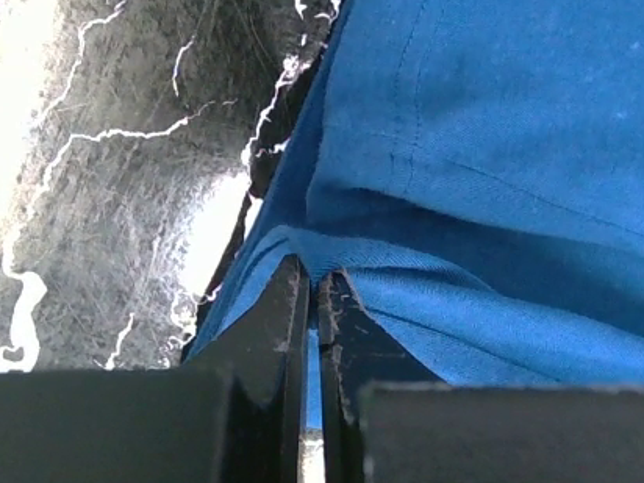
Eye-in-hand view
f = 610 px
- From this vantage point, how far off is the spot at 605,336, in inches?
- 8.1 inches
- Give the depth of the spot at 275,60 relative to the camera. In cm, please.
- 16.9 centimetres
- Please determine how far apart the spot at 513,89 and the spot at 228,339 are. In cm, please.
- 13.0 centimetres
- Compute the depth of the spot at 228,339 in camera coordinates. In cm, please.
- 9.3 centimetres
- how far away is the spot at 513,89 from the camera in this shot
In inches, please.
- 7.2 inches
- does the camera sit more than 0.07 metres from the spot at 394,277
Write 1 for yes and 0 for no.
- 1
